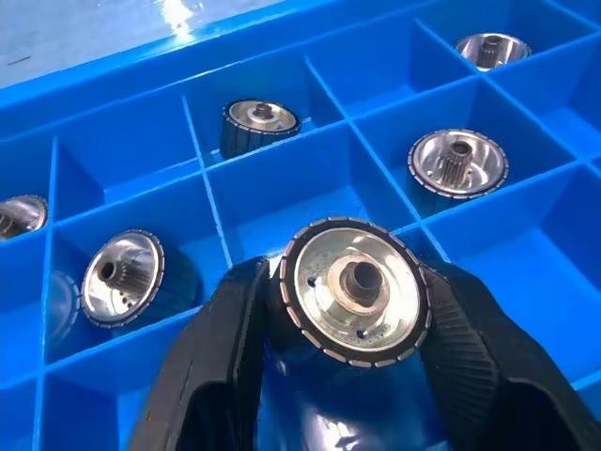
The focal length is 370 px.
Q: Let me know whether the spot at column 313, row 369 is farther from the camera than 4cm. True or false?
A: true
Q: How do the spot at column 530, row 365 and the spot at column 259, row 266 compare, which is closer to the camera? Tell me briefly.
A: The spot at column 530, row 365.
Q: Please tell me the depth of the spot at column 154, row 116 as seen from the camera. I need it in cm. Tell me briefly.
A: It's roughly 15cm from the lens.
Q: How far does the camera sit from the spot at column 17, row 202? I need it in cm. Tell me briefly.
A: Looks like 14cm.
